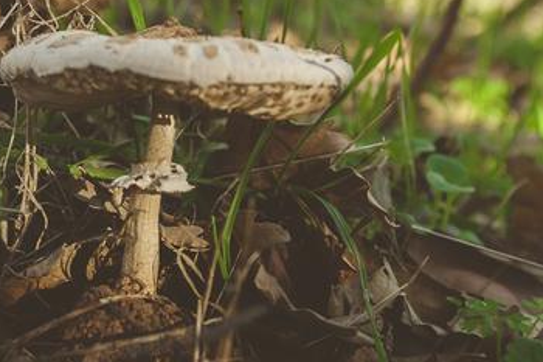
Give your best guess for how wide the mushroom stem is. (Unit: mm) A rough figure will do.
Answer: About 10 millimetres
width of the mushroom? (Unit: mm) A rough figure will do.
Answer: About 85 millimetres
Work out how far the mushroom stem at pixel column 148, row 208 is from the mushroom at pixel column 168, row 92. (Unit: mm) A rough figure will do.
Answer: About 45 millimetres
